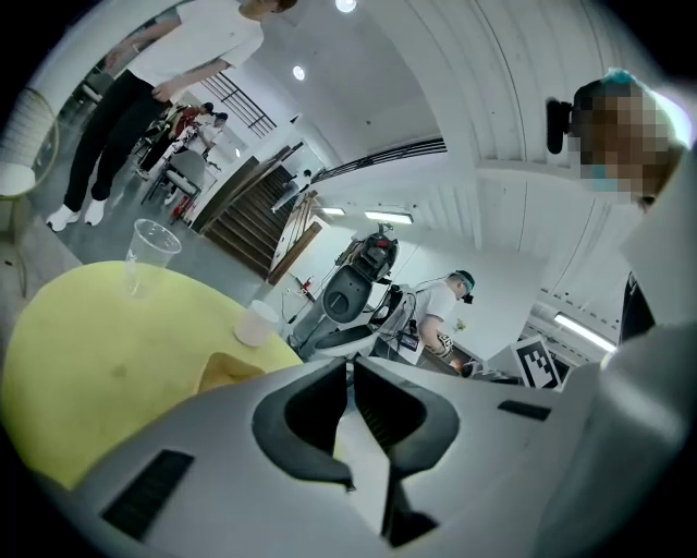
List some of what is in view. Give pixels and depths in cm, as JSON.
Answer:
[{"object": "container", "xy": [223, 373], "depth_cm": 19.9}]

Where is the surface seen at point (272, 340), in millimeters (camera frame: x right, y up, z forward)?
(-229, -186, 452)

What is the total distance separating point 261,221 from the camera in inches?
115.82

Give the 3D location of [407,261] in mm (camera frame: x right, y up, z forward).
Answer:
(990, 300, 2666)

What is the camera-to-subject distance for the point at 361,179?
277.1 centimetres

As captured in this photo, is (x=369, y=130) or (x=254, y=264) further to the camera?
(x=369, y=130)

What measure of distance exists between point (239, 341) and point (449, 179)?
2.21m

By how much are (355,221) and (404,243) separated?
70.83 inches

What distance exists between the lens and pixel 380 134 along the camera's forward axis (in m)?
4.26

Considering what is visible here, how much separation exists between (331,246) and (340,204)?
1.29 m

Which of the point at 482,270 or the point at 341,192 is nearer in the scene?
the point at 482,270

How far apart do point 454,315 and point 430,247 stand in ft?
4.01

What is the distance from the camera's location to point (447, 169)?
1438mm

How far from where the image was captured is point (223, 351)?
0.27m

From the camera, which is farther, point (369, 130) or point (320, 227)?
point (369, 130)

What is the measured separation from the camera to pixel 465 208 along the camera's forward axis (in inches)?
72.64

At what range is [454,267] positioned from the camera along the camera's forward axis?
2104 millimetres

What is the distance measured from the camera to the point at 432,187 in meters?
1.96
